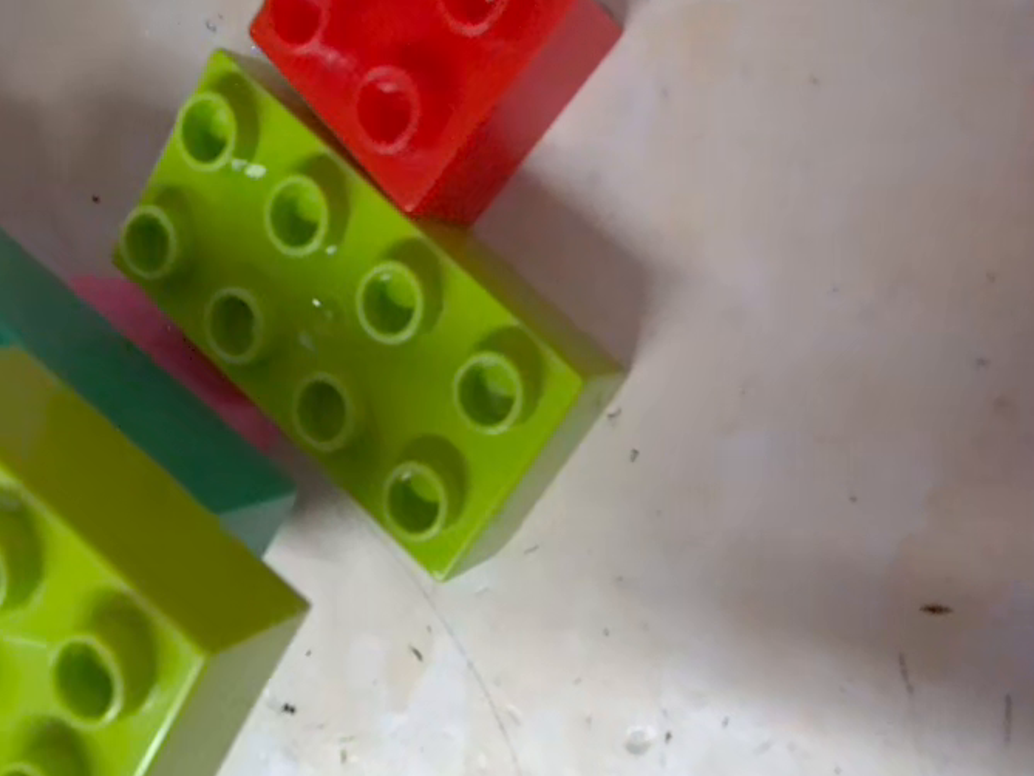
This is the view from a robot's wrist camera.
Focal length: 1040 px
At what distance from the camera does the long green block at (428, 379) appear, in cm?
approx. 12.9 cm

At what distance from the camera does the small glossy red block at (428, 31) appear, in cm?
approx. 12.4 cm

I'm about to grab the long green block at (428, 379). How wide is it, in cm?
approx. 3.1 cm

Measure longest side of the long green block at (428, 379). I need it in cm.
approx. 6.5 cm

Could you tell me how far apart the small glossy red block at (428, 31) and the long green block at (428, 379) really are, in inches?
approx. 1.5 in

